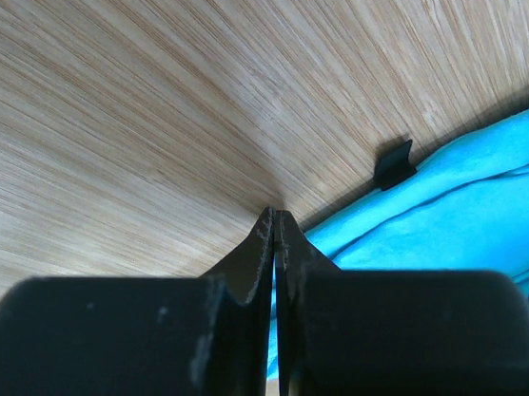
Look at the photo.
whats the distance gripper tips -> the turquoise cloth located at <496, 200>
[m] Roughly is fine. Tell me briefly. Distance is 0.11 m.
